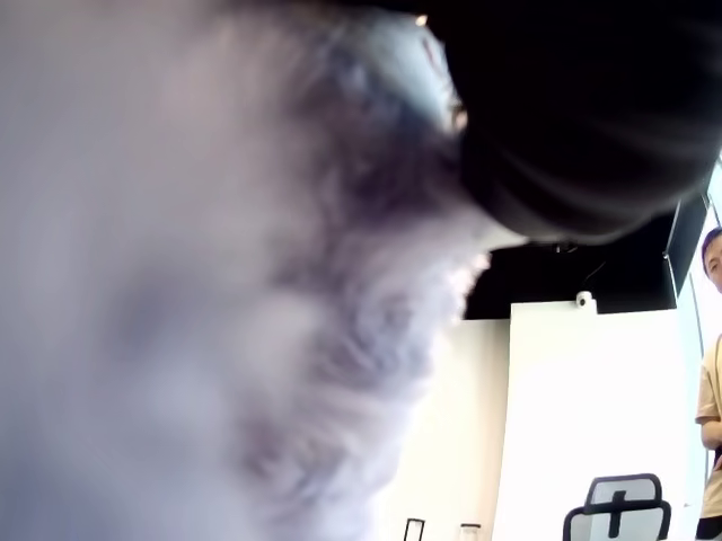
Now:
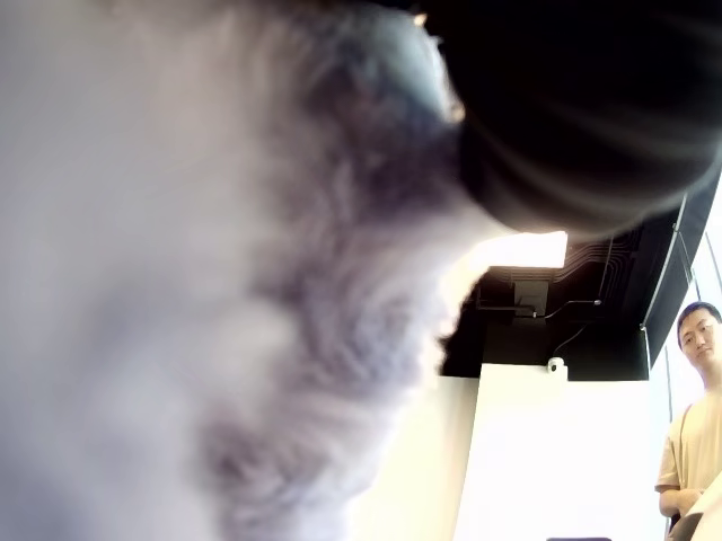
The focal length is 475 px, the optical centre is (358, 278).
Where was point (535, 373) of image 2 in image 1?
[564, 309]
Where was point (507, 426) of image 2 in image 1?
[542, 365]
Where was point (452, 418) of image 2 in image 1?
[487, 362]
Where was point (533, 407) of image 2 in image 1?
[565, 343]
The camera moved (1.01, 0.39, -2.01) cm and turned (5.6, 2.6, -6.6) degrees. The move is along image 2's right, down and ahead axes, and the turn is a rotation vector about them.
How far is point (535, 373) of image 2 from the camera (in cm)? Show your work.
Same point in image 1: (564, 309)
Lens distortion: too large to triangulate
Depth by eye: about 339.9 cm
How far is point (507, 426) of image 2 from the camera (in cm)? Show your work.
Same point in image 1: (542, 365)
Lens distortion: too large to triangulate
Depth by eye: about 315.5 cm
